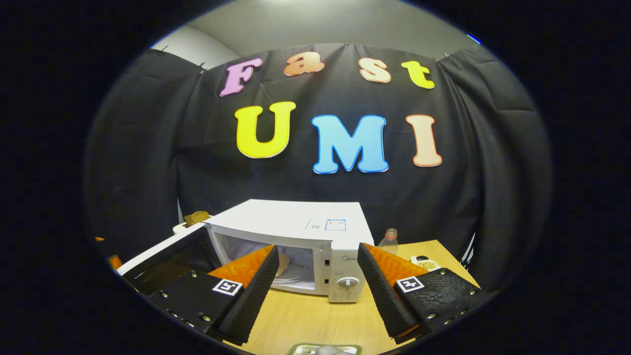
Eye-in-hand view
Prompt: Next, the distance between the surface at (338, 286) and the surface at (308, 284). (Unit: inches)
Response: 4.7

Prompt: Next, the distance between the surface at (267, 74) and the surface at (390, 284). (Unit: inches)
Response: 39.9

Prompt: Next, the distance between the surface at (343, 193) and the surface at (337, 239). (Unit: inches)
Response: 16.7

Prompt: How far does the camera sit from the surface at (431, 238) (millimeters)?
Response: 591

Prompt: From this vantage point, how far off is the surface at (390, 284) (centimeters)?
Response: 6.7

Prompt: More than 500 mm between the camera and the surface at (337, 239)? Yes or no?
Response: No.

